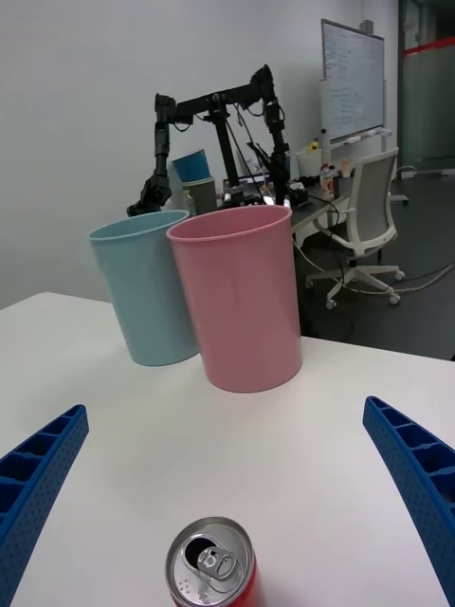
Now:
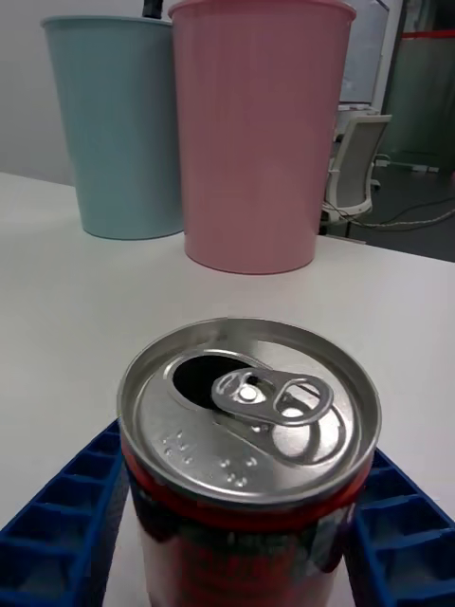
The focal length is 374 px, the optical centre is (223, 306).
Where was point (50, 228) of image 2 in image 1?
[107, 358]
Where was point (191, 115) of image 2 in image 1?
[191, 296]
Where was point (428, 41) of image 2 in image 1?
[433, 51]
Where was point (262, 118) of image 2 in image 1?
[237, 299]
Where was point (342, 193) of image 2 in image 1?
[363, 227]
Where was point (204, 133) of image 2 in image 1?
[201, 308]
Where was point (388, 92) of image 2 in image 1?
[401, 106]
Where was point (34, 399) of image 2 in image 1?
[116, 521]
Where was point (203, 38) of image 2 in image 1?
[190, 258]
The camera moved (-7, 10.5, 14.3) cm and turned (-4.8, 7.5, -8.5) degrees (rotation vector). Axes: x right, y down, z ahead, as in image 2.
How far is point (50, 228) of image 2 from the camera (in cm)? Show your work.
In image 1: (107, 358)
Lens distortion: small
Corrected for the turn = (107, 358) rotated by (4.8, -7.5, 8.5) degrees = (47, 306)
Disparity in y = 306 - 228 = 78 px
Pixels from centre = 306 - 306 = 0 px
Depth = (focal length * move down - pixels from centre * move ahead) / disparity = (374 * 10.5 - 0 * 14.3) / 78 = (3927 - 0) / 78 = 3927 / 78 = 50.3 cm
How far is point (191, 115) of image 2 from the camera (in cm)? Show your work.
In image 1: (191, 296)
Lens distortion: small
Corrected for the turn = (191, 296) rotated by (4.8, -7.5, 8.5) degrees = (145, 256)
Disparity in y = 256 - 115 = 141 px
Pixels from centre = 256 - 306 = -50 px
Depth = (focal length * move down - pixels from centre * move ahead) / disparity = (374 * 10.5 - (-50) * 14.3) / 141 = (3927 - (-715)) / 141 = 4642 / 141 = 32.9 cm
